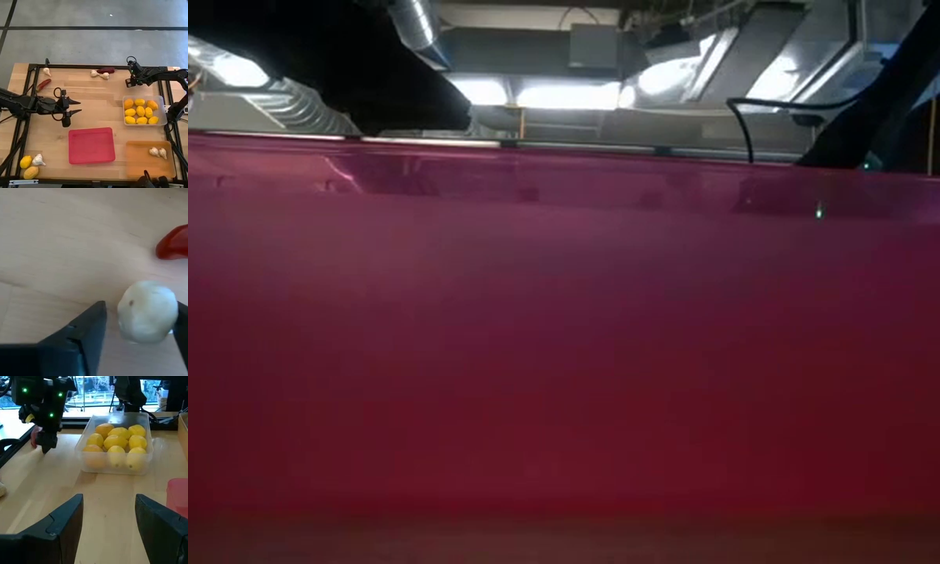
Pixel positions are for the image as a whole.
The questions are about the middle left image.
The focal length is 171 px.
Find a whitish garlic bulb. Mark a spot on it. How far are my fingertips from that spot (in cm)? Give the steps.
Where the fingertips would meet: at (136, 310), depth ~ 10.9 cm
Whitish garlic bulb: at (147, 312), depth ~ 8.6 cm
Forward = object depth - fingertip depth = 8.6 - 10.9 = -2.3 cm
Right of the fingertips ~ 0.4 cm
Down from the fingertips ~ -0.3 cm
Straight-line distance = sqrt(forward**2 + right**2 + down**2) = sqrt((-2.3)**2 + 0.4**2 + (-0.3)**2) = 2.4 cm
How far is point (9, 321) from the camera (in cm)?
10.4
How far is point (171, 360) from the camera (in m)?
0.111
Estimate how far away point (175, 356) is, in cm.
11.2
